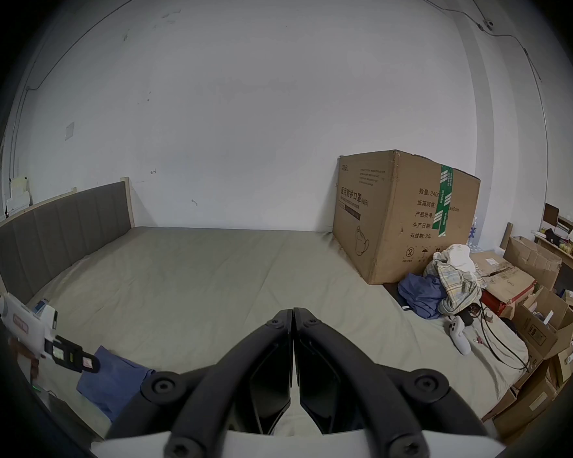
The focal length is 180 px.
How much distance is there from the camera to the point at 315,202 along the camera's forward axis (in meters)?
1.165

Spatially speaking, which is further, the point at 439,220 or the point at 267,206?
the point at 267,206

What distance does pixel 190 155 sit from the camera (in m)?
1.032

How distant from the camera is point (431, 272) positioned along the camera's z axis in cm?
52.6

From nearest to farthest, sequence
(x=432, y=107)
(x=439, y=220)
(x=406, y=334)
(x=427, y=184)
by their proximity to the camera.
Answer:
(x=406, y=334) < (x=427, y=184) < (x=439, y=220) < (x=432, y=107)

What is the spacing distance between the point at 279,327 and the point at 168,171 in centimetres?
133.1

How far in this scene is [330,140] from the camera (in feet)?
3.397

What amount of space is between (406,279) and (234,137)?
3.798 feet

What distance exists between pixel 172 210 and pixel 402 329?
1416mm

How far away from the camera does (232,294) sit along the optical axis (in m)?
0.564

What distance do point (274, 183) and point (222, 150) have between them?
1.279 ft

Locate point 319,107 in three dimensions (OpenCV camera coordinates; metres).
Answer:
(0.195, -0.743, 0.962)

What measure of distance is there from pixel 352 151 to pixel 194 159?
3.307ft

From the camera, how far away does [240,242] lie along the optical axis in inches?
38.04

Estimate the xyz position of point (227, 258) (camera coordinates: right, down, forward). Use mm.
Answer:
(-265, 130, 788)

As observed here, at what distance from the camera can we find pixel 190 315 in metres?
0.450

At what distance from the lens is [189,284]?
585 millimetres

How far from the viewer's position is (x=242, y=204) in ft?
3.775

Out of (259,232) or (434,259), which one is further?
(259,232)

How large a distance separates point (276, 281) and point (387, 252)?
0.419 m

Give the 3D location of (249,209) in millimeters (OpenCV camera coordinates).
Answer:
(-237, -123, 1163)

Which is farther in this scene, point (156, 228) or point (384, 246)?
point (156, 228)

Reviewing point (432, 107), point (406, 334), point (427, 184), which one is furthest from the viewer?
point (432, 107)
